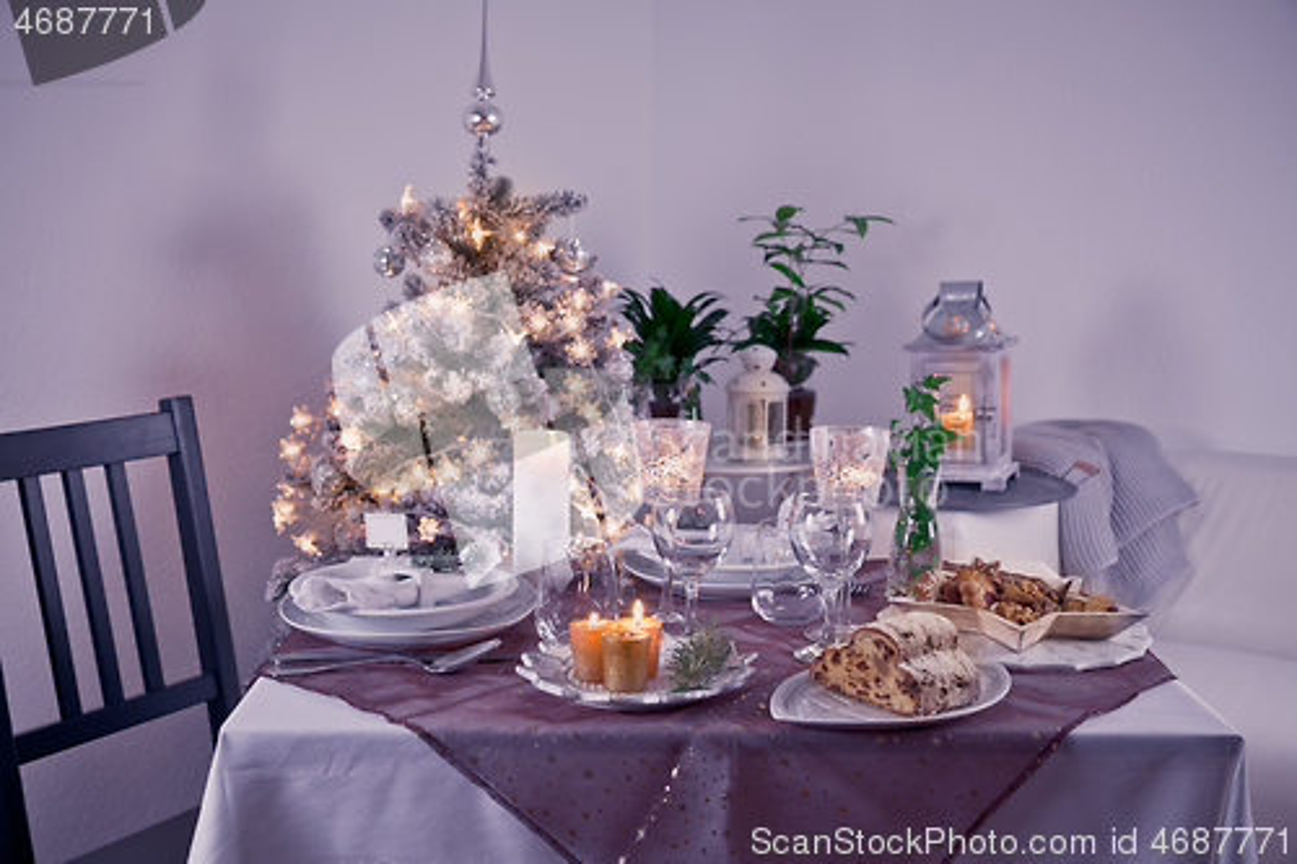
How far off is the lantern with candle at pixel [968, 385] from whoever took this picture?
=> 6.4 feet
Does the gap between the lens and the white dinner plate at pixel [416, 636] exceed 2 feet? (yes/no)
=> yes
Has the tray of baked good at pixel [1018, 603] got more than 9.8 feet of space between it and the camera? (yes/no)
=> no
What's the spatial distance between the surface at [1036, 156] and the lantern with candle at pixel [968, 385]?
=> 2.2 feet
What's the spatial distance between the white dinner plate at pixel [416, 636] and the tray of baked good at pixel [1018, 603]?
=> 2.0 feet
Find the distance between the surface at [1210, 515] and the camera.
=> 6.8 feet
